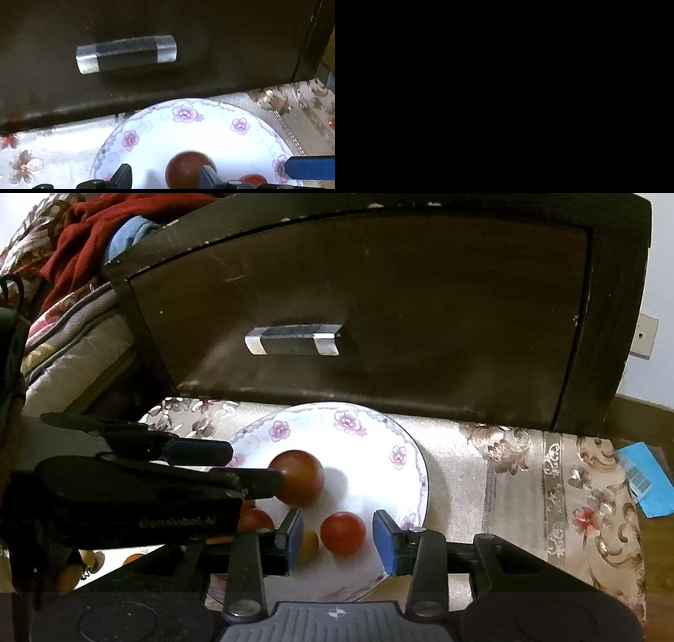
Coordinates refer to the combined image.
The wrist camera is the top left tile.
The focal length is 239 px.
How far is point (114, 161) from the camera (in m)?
0.21
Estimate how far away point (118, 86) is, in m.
0.24
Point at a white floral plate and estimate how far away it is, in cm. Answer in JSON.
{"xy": [195, 123], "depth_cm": 24.4}
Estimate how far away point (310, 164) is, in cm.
15.0
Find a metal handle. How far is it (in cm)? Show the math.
Position in the image: (127, 54)
Opposite edges: (76, 60), (176, 46)
Apparent size = √((176 − 76)² + (60 − 46)²) = 101 px
Real size ≈ 8.9 cm
Depth = focal length × real size ÷ apparent size = 239 × 8.9 ÷ 101 = 21.1 cm
